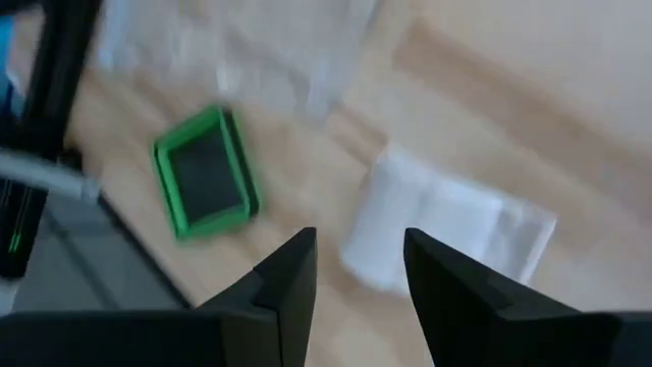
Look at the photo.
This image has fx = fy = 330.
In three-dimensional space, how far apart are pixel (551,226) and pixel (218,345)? Approx. 22.9 cm.
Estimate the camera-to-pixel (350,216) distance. Approx. 26.8 cm.
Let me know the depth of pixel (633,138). Approx. 18.6 cm.
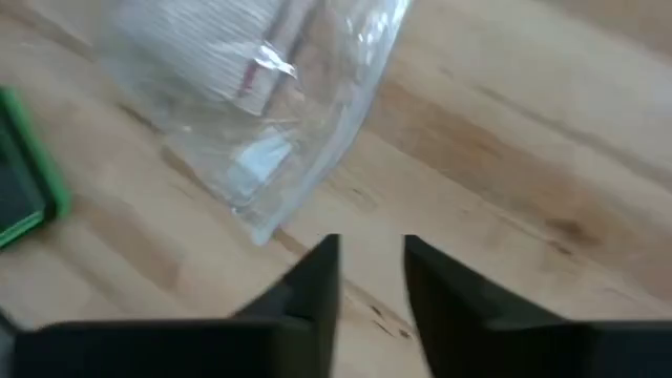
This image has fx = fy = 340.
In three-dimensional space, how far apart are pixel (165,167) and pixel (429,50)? Approx. 18.4 cm.
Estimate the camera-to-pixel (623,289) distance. Approx. 16.3 cm.
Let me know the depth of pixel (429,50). Approx. 16.9 cm.
